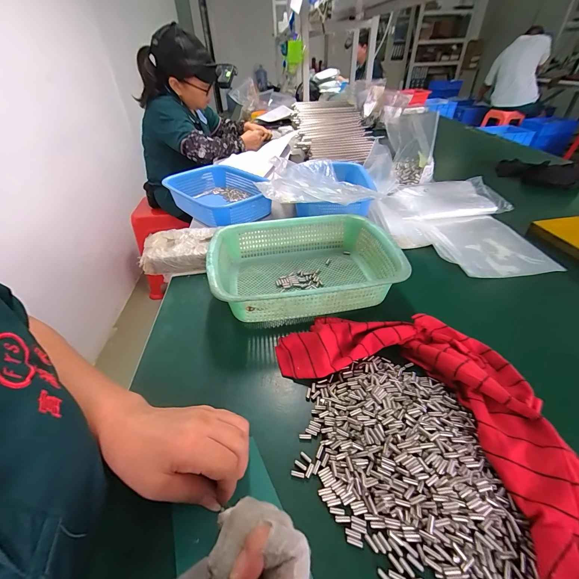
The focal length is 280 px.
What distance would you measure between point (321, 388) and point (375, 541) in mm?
147

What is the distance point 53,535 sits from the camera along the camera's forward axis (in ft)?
0.550

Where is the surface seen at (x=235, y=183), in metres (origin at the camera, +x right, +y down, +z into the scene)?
(-0.157, -0.307, 0.818)

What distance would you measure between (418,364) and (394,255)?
172 millimetres

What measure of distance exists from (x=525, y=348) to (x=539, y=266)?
0.157 m

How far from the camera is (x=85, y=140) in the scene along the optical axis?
1474mm

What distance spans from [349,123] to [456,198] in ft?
1.799

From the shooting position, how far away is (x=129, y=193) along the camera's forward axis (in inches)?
62.13

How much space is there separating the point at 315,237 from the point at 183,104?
0.905 m

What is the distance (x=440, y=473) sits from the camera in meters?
0.259

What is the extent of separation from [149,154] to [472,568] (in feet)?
4.609

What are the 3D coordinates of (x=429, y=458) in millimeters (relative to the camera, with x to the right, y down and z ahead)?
(133, 160, 269)

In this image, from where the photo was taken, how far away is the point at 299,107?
1.217 meters

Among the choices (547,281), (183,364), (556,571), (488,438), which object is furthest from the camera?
(547,281)

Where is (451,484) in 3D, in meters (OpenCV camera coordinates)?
(0.144, 0.174, 0.252)

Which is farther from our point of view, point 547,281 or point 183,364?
point 547,281

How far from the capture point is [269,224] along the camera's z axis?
53.1cm

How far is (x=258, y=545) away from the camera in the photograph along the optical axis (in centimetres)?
16.3

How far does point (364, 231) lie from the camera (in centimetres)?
53.1

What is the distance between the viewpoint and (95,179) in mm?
1507

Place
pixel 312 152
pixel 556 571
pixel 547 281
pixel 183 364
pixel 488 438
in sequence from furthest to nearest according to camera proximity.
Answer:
1. pixel 312 152
2. pixel 547 281
3. pixel 183 364
4. pixel 488 438
5. pixel 556 571

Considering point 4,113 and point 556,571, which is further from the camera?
point 4,113

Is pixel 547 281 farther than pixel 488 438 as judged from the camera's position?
Yes
